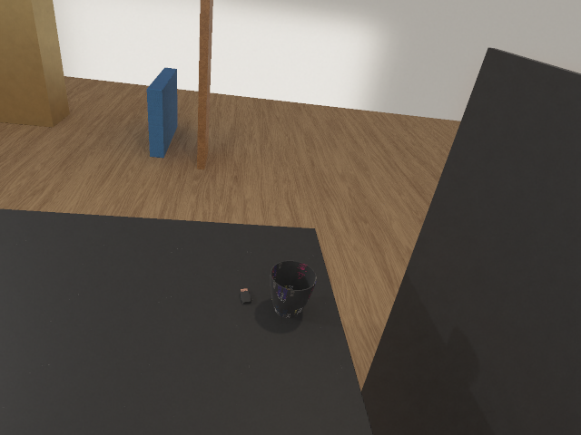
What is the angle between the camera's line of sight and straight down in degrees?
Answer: 59 deg
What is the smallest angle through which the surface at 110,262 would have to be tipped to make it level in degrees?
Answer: 0 deg
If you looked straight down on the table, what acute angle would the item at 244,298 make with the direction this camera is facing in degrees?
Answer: 21 deg
